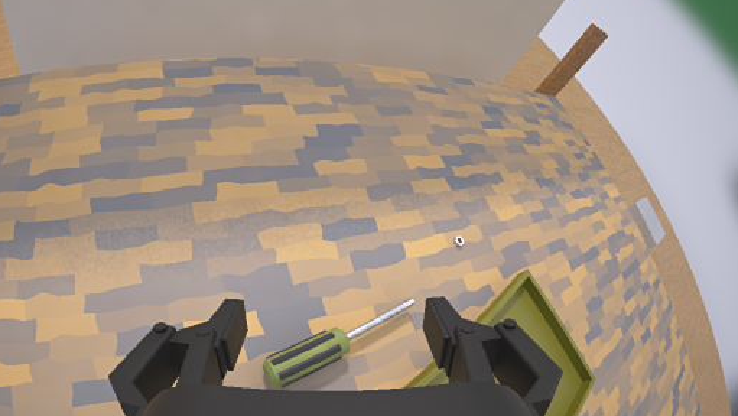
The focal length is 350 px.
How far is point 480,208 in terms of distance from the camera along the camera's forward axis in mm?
416

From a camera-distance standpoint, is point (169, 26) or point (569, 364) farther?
point (169, 26)

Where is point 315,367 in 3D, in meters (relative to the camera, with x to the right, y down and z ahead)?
(-0.036, 0.114, 0.229)

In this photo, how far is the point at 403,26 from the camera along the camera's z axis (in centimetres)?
63.7

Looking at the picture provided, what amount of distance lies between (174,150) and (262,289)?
0.156 meters

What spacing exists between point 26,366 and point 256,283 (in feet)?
0.660

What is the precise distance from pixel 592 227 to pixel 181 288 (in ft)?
1.999

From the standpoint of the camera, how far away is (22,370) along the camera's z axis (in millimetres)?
140

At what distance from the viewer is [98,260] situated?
0.690ft

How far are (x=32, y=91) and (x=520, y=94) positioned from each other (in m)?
0.824

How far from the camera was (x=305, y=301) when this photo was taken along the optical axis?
0.888 feet

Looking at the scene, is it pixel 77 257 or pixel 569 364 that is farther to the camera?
pixel 569 364

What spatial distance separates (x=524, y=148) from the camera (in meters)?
0.549

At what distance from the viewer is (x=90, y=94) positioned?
27.2 cm

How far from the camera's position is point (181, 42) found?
47.7 centimetres

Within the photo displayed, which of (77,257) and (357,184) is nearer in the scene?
(77,257)

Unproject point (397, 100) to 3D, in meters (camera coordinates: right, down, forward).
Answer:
(0.041, -0.147, 0.463)

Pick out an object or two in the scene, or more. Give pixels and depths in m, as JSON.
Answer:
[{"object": "screwdriver", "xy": [318, 350], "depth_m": 0.232}]
